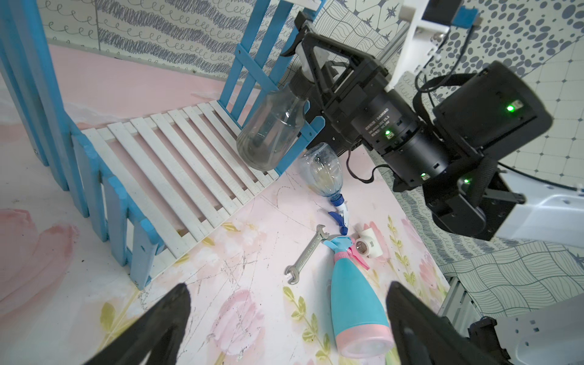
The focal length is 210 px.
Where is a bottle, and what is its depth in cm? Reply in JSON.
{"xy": [268, 134], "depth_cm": 30.4}
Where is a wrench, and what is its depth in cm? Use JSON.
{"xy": [293, 269], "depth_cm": 36.2}
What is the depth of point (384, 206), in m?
0.656
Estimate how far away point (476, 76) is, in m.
0.191
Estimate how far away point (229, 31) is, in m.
0.469
